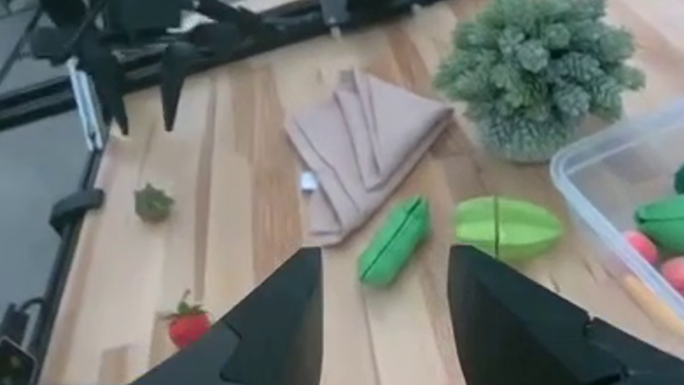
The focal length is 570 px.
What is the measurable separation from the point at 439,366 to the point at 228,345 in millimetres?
349

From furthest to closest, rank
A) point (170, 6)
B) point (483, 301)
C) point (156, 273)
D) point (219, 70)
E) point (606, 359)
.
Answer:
point (219, 70), point (156, 273), point (170, 6), point (483, 301), point (606, 359)

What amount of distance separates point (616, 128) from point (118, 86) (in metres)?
0.420

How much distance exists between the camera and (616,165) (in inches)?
18.67

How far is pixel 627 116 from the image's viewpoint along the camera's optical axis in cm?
50.9

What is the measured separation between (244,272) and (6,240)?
1.837 m

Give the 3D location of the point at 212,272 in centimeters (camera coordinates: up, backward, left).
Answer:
(-7.0, -50.1, 11.4)

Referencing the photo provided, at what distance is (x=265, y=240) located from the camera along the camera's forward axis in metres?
0.511

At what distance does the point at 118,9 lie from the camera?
48.1 centimetres

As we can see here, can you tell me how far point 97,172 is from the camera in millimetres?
648

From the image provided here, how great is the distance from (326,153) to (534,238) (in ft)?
0.715

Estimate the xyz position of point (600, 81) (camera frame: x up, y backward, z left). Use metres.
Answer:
(0.079, -0.400, -0.183)

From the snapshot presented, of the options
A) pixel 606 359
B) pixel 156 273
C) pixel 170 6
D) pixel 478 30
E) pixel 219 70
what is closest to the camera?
pixel 606 359

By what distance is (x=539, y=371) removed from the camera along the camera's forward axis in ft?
0.228

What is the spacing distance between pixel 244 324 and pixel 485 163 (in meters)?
0.462

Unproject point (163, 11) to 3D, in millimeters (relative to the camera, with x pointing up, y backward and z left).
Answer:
(157, -481, 154)

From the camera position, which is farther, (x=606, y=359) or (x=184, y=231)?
(x=184, y=231)

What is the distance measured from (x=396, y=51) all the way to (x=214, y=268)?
0.340 m

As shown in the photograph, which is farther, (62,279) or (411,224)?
(62,279)

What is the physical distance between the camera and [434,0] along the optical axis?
729mm

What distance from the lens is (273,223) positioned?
0.524 meters

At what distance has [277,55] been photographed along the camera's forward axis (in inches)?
28.91
